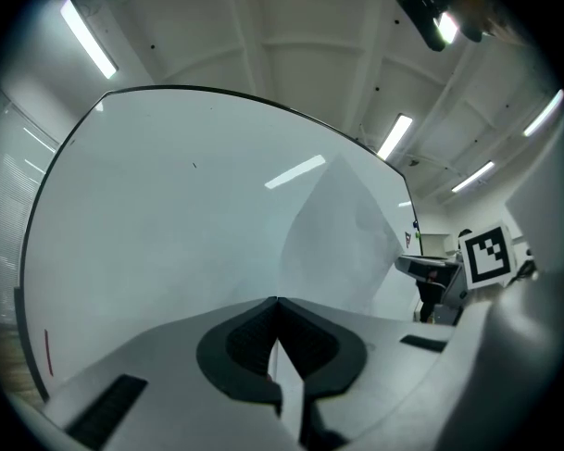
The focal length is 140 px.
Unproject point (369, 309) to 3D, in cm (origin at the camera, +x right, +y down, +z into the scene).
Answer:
(19.2, 18.3, 25.2)

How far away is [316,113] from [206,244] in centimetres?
298.2

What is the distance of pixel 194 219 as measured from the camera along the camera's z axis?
17.9 cm

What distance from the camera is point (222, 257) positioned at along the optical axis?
7.08 inches

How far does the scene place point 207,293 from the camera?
0.159m

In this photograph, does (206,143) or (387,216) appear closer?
(206,143)

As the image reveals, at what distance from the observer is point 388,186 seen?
433 millimetres

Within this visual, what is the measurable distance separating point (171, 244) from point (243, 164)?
0.569 feet

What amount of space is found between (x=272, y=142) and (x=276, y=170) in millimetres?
79

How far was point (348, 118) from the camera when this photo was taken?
2049mm

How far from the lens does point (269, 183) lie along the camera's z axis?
0.797 ft

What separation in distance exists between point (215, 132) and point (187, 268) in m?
0.251

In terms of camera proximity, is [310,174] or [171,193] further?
[310,174]

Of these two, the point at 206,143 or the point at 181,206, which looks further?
the point at 206,143

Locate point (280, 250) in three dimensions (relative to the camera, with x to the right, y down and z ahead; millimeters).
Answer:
(-3, 39, 215)

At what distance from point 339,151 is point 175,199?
0.412 meters

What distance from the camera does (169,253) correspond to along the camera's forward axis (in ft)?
0.503

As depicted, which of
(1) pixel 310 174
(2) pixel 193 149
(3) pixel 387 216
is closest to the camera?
(2) pixel 193 149

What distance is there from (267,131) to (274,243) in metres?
0.247

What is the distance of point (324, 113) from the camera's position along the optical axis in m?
2.137

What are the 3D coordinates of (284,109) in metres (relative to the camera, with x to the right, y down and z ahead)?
(0.010, -0.328, 0.332)

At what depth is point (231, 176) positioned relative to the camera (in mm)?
219

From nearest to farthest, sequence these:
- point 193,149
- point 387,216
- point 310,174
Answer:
point 193,149
point 310,174
point 387,216
